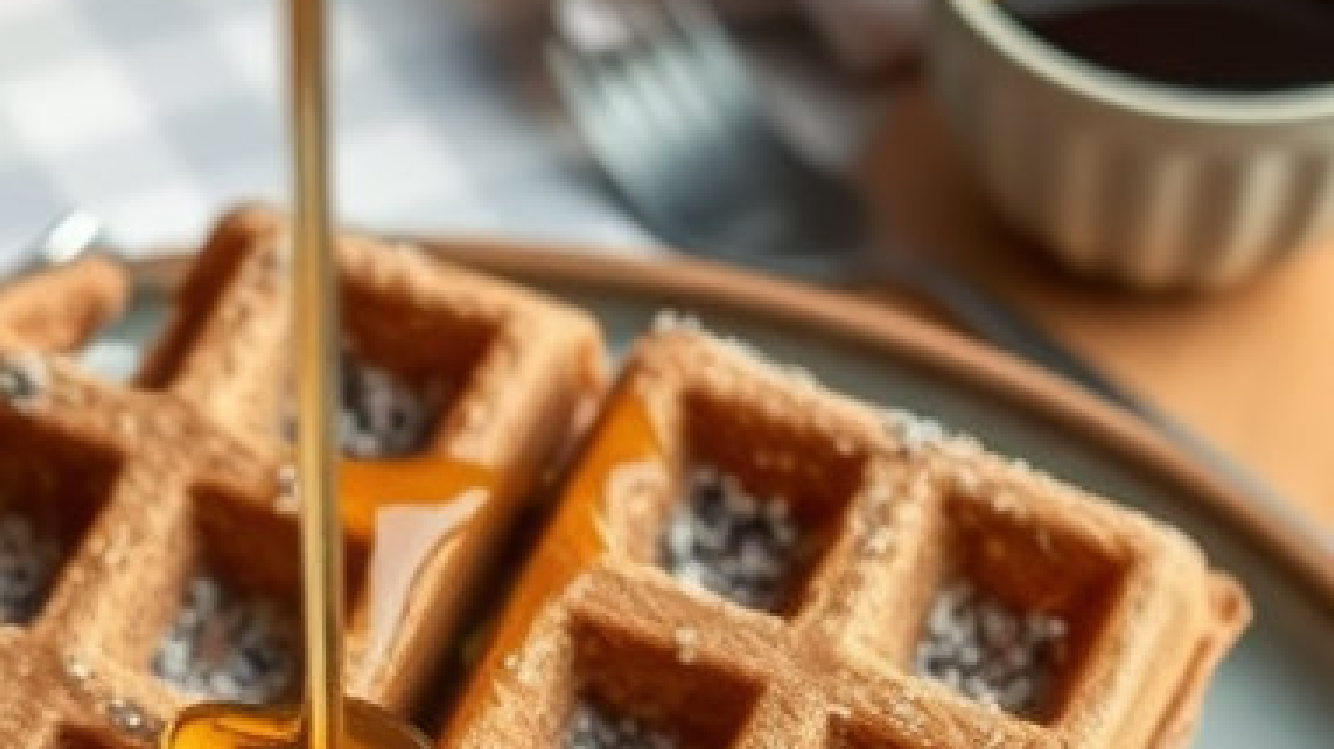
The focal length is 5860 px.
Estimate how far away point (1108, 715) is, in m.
0.501
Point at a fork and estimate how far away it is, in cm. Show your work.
Pixel: (761, 183)
Opposite edges: (547, 47), (1150, 411)
Span in pixels = sqrt((1150 - 547)**2 + (411 - 47)**2) = 704 px
Physical span ~ 7.5 cm
Depth = focal length * physical span / span in pixels = 5860 * 7.5 / 704 = 62.4 cm
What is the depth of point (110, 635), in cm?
50.8
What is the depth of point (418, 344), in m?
0.534
